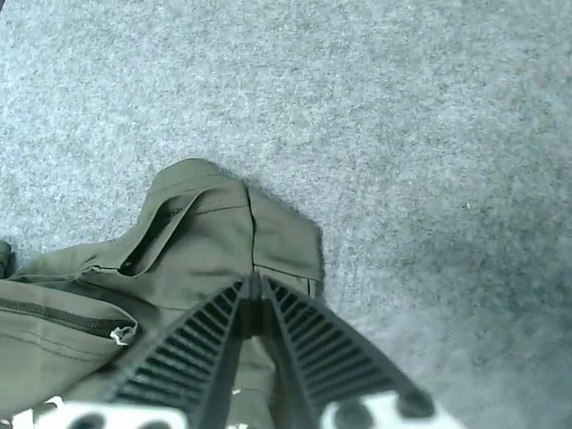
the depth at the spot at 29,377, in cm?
25.6
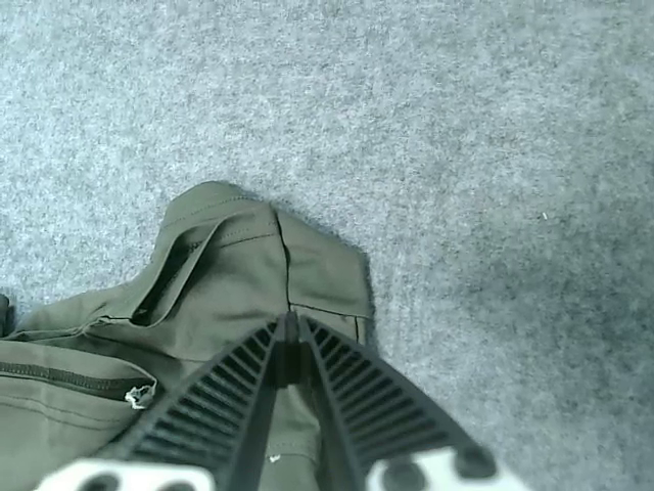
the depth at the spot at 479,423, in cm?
21.3
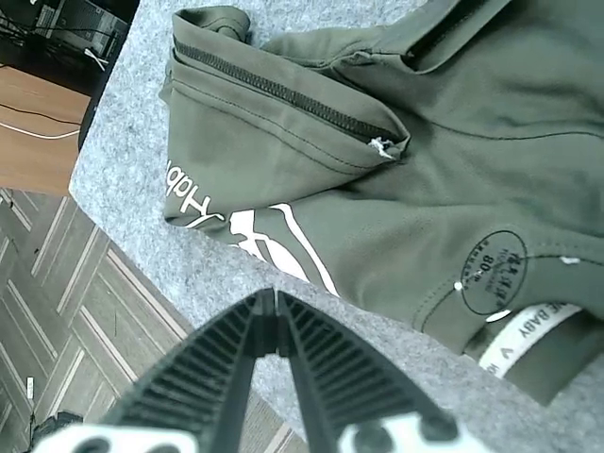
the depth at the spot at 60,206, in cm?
155.5
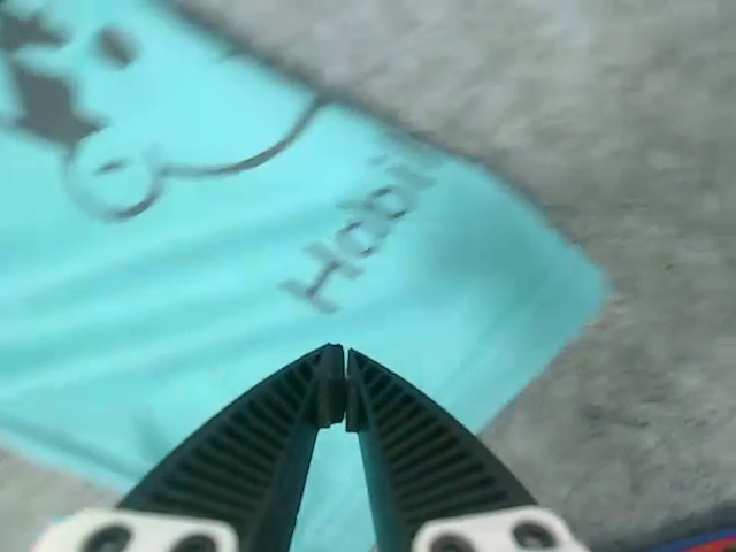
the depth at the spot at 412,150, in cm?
15.1
